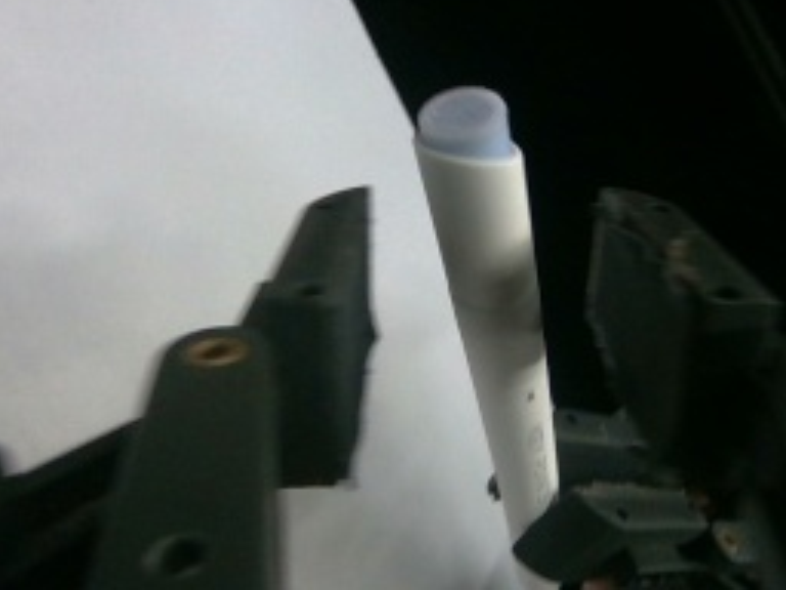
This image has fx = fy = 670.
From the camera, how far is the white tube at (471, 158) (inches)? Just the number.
3.1
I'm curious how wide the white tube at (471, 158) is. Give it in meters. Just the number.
0.011
